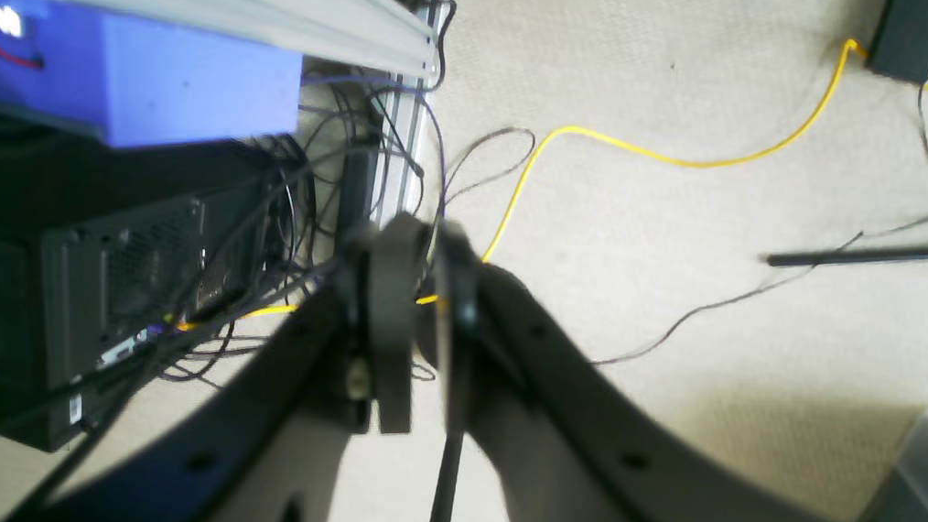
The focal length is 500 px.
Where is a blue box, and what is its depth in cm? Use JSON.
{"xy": [146, 81], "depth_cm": 15.8}
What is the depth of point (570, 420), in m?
0.064
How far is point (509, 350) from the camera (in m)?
0.079
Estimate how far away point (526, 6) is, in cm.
70.7
